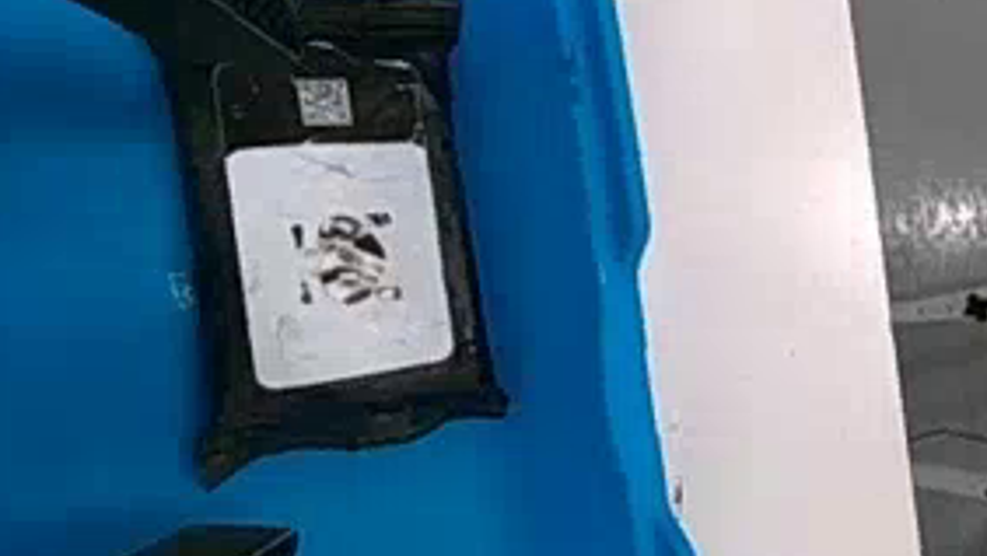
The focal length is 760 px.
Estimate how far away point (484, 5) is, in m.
0.237
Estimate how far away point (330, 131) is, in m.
0.241
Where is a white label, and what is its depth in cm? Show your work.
Pixel: (334, 201)
Endpoints: (324, 145), (357, 377)
Size in pixels = sqrt((357 - 324)^2 + (377 - 145)^2) = 234 px
Real size ≈ 7.5 cm
Distance = focal length * real size / size in pixels = 760 * 7.5 / 234 = 24.4 cm
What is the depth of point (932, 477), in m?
1.192
